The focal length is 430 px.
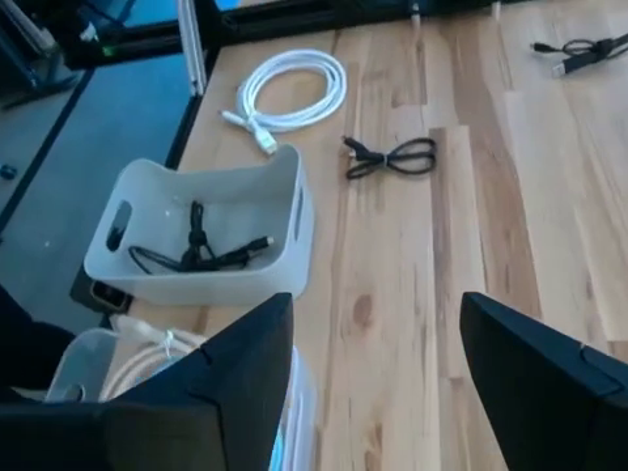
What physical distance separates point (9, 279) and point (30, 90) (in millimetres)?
1307

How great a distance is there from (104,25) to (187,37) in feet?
0.822

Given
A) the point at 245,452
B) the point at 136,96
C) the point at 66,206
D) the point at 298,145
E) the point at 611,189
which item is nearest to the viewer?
the point at 245,452

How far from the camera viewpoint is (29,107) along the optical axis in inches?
96.78

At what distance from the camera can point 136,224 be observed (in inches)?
18.11

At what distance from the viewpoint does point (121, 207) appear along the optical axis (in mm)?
449

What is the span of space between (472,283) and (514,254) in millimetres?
49

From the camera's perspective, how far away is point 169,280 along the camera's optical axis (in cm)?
37.6

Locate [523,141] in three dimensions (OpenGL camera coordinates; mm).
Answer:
(226, 101, -441)

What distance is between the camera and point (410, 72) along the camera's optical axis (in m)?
0.546

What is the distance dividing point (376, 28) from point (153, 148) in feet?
5.223

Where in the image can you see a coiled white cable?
(297, 89)

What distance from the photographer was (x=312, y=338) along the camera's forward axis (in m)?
0.391

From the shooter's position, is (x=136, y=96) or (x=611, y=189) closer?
(x=611, y=189)

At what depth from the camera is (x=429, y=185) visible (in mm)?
444

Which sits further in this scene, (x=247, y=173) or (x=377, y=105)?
(x=377, y=105)

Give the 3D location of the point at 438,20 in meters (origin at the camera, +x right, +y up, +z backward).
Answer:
(0.178, 0.305, -0.588)

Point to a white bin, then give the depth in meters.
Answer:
[204, 229], 0.484 meters

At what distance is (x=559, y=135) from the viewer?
1.424 ft
